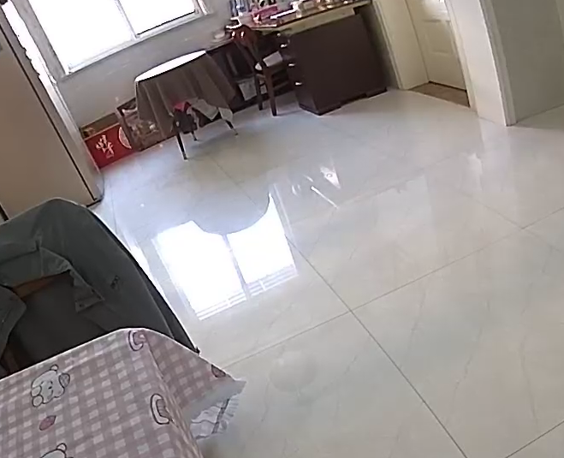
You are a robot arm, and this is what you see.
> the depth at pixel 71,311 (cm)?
126.1 centimeters
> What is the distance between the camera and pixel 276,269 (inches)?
86.3 inches
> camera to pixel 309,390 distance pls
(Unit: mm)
1516 millimeters
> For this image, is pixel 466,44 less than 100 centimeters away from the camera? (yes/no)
no
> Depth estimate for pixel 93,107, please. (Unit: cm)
465.1 centimeters
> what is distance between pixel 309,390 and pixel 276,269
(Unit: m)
0.752 meters
